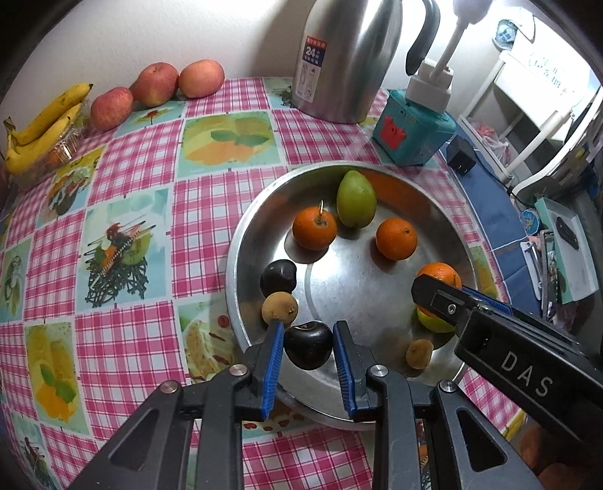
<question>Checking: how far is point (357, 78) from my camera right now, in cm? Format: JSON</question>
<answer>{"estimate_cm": 22.1}</answer>
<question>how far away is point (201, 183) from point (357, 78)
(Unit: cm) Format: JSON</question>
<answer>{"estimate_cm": 23.3}</answer>
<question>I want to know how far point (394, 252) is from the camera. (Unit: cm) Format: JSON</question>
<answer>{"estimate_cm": 19.3}</answer>
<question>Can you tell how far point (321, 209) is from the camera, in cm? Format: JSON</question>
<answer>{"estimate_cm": 17.9}</answer>
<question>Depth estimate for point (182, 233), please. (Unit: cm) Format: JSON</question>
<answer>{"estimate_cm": 18.7}</answer>
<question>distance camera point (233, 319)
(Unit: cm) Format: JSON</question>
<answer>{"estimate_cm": 14.0}</answer>
